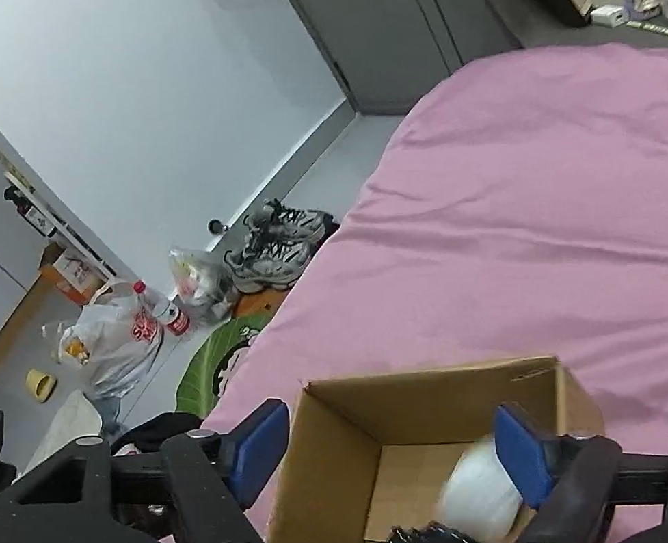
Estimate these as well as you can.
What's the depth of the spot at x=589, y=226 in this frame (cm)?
35.9 cm
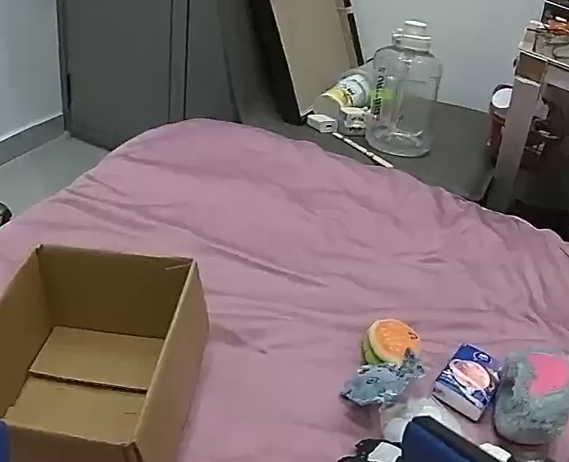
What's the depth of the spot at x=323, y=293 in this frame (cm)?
62.7 cm
